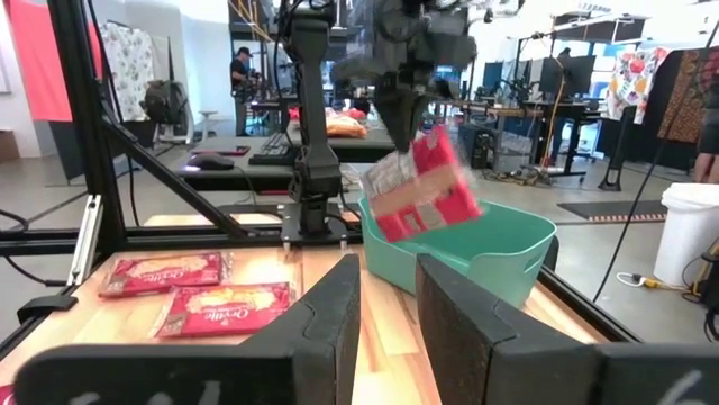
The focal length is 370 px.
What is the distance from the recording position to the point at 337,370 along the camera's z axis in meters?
0.061

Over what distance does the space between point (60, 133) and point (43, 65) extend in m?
0.638

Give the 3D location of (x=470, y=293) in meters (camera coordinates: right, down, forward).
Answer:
(0.025, 0.019, 0.079)

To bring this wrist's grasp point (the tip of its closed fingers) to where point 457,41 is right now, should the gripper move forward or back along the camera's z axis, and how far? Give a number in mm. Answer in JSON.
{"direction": "forward", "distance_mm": 263}

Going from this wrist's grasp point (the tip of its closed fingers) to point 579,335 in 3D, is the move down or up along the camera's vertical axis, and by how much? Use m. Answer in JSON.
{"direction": "down", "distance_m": 0.152}

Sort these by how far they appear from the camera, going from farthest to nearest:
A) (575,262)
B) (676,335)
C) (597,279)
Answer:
(575,262)
(597,279)
(676,335)

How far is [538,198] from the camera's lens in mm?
3704

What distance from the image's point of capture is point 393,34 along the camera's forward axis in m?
0.393

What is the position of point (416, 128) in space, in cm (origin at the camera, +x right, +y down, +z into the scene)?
(7.1, -9.1, 43.1)

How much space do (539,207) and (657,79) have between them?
9.101 ft

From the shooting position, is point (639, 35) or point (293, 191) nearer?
point (293, 191)

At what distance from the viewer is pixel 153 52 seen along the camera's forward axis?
470.6 centimetres

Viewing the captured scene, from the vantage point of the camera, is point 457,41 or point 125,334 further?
point 125,334

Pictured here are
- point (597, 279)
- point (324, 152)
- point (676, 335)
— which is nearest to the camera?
point (324, 152)

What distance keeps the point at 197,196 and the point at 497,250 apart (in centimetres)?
52.1

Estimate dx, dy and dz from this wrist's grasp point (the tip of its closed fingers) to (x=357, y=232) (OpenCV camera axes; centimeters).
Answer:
(-0.7, 3.5, 60.9)

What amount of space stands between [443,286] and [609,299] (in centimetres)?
242.9

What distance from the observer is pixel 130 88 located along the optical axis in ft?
12.600

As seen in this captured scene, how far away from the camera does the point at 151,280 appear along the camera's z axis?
0.535 meters

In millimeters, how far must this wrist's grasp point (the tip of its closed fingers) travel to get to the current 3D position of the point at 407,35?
353

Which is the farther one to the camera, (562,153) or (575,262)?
(562,153)

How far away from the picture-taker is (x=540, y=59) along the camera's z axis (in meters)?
4.296

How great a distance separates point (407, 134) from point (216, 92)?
521.5 cm

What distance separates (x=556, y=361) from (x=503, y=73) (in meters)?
5.545

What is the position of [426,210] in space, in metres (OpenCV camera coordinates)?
(0.080, 0.006, 0.415)

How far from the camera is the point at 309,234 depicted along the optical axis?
69.6 centimetres

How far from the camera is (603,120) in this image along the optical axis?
4.796m
